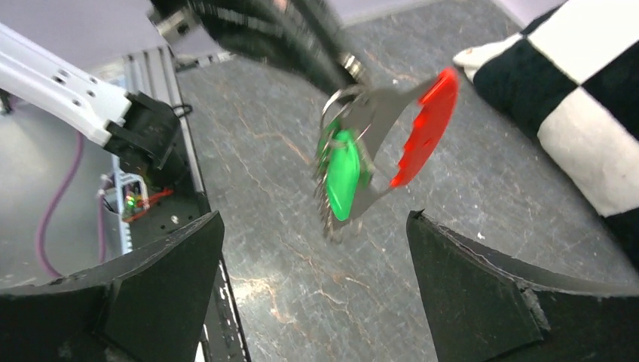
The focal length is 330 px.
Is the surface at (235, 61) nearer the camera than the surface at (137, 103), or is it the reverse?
The surface at (137, 103)

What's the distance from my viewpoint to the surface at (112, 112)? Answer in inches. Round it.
~15 inches

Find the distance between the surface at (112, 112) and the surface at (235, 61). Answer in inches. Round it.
~13 inches

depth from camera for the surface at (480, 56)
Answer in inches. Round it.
~22 inches

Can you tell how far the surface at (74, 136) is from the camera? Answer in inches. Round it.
~22 inches

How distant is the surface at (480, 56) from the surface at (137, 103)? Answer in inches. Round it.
~21 inches

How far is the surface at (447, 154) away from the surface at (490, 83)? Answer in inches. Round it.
~5 inches

